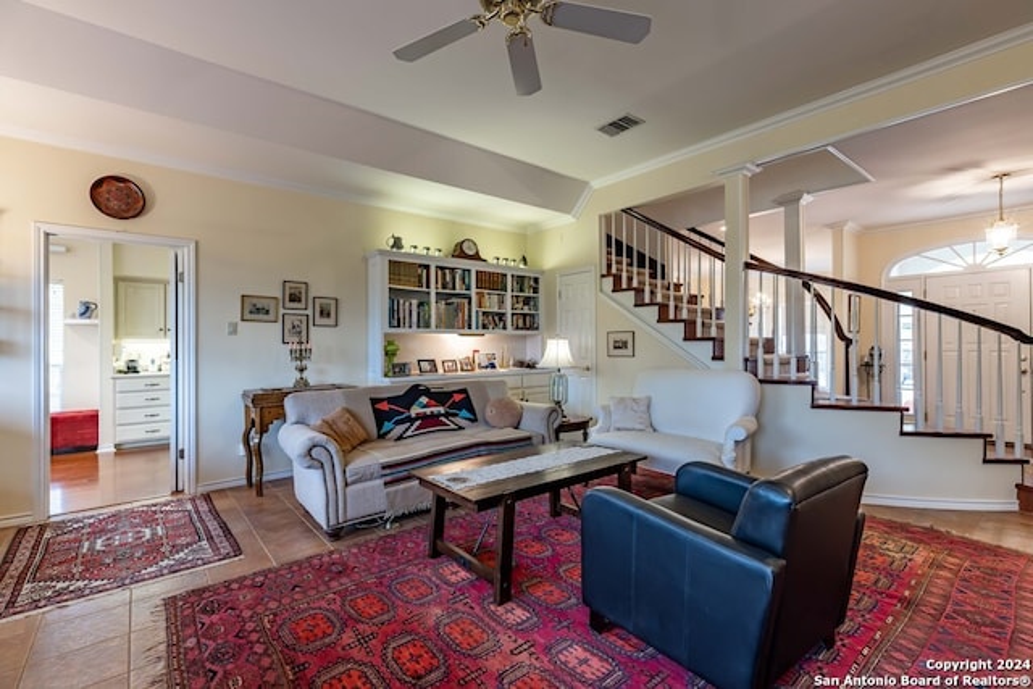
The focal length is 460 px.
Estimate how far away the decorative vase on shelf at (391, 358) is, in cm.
470.7
